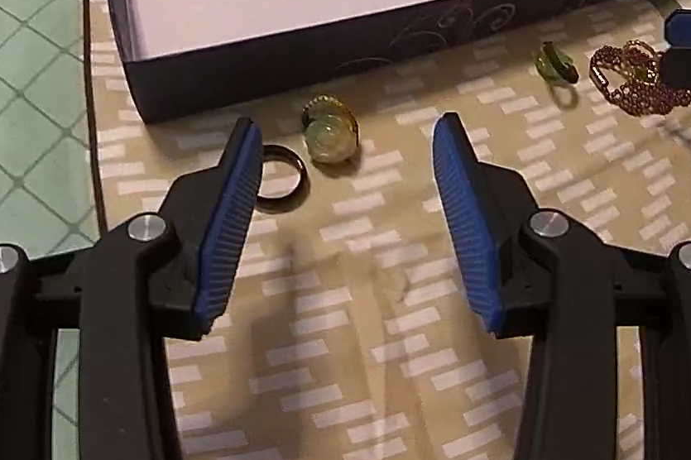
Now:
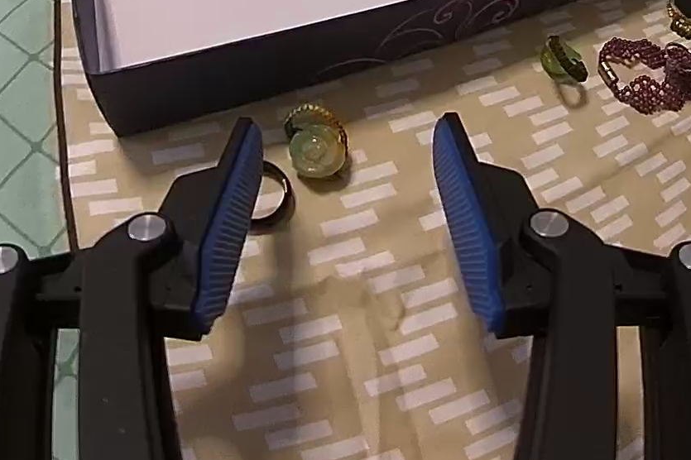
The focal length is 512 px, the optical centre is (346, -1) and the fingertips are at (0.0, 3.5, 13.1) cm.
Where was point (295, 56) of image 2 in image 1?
[311, 53]
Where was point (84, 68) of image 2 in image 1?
[119, 56]
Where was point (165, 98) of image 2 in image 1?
[190, 88]
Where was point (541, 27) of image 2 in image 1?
[537, 34]
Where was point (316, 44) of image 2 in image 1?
[330, 42]
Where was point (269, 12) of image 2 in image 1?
[285, 13]
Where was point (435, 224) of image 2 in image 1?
[437, 208]
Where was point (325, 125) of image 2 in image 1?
[338, 116]
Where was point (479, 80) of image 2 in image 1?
[478, 80]
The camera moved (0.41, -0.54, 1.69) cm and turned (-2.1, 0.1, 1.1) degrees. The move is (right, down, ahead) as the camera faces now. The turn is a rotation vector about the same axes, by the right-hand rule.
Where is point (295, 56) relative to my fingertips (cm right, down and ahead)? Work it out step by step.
Same point in image 1: (311, 53)
Lens distortion: small
With the camera's turn undone = (311, 53) rotated by (2.1, -0.1, -1.1) degrees = (311, 35)
Shift in y = 35 - 56 = -21 px
Pixels from centre = 35 - (-1) = 36 px
Depth = (focal length * move down - pixels from centre * move ahead) / shift = (512 * (-0.54) - 36 * 1.69) / (-21) = (-276.48 - 60.84) / (-21) = -337.32 / (-21) = 16.1 cm
Right of the camera = (x - centre x) * depth / focal length = (295 - 346) * 16.1 / 512 = -1.6 cm
Down from the camera = (y - centre y) * depth / focal length = (56 - (-1)) * 16.1 / 512 = 1.8 cm
Offset = (right, down, depth) - fingertips = (-1.6, 1.8, 16.1) - (0.0, 3.5, 13.1) = (-1.6, -1.7, 3.0) cm
Between the fingers? no
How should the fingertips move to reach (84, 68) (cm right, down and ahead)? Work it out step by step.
Same point in image 1: (119, 56)
Lens distortion: too large to triangulate
Estimated depth ~ 12.4 cm
Right of the camera ~ -7.1 cm
Down from the camera ~ 1.9 cm
Offset = (right, down, depth) - fingertips = (-7.1, 1.9, 12.4) - (0.0, 3.5, 13.1) = (-7.1, -1.6, -0.7) cm
Between the fingers? no
